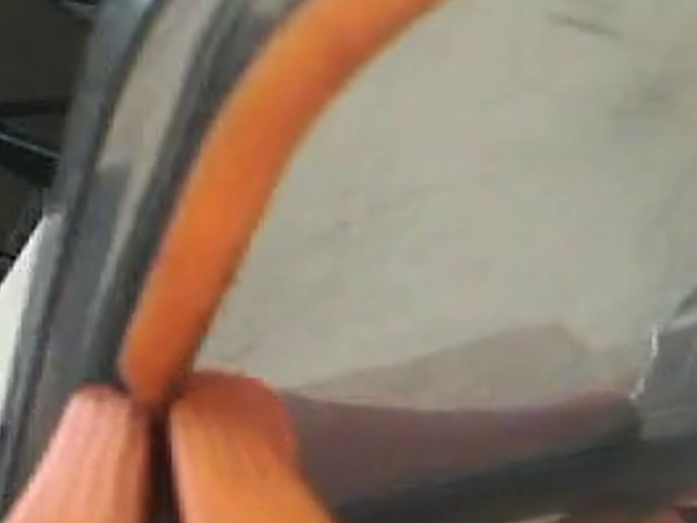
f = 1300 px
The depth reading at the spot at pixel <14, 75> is 195.2 cm.
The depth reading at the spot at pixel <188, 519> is 9.4 cm.
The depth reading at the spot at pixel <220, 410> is 11.0 cm.
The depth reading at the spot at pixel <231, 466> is 10.0 cm.
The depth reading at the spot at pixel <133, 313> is 11.1 cm.
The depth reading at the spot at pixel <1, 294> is 88.6 cm.
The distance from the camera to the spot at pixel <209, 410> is 10.9 cm.
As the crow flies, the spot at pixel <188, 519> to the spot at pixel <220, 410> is 1.7 cm.
